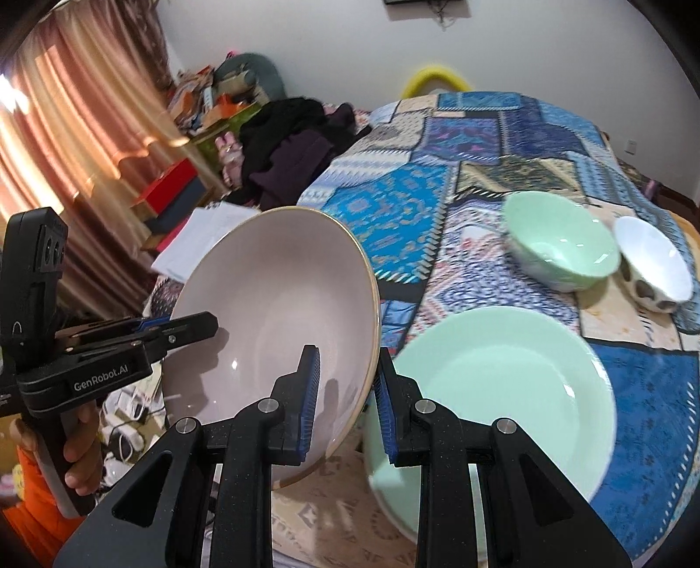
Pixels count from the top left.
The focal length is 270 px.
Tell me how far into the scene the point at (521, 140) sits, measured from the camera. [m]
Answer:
Depth: 0.423 m.
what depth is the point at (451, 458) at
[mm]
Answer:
Close to 53 mm.
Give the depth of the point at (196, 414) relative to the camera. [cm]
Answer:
It's about 13.1 cm away.
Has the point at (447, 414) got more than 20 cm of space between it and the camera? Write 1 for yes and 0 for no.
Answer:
0
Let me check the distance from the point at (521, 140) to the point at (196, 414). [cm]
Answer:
I'd say 68.5 cm.
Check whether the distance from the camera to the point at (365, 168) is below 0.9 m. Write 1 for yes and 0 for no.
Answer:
1
